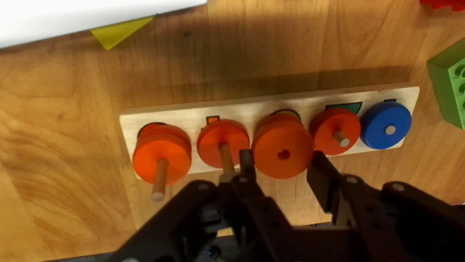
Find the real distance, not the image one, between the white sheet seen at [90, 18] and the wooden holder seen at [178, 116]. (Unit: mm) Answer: 71
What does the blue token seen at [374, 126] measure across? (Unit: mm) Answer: 36
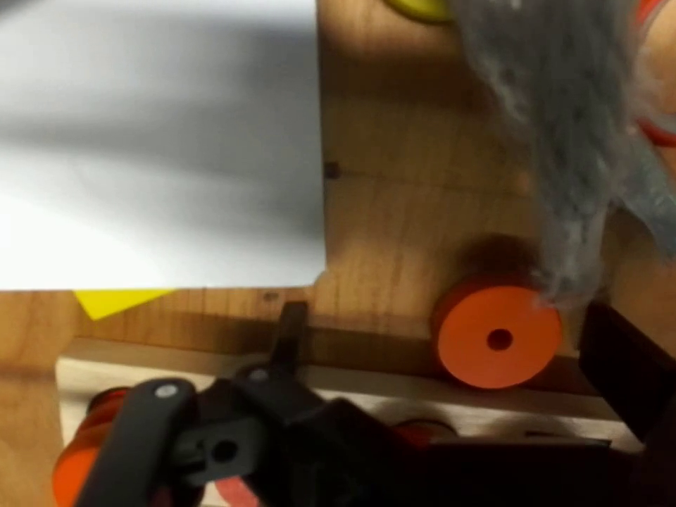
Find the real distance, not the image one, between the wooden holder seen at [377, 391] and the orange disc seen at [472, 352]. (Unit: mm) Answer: 31
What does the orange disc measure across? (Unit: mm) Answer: 36
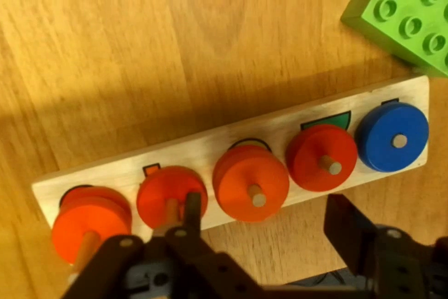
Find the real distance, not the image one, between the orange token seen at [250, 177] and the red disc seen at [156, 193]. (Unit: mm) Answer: 47
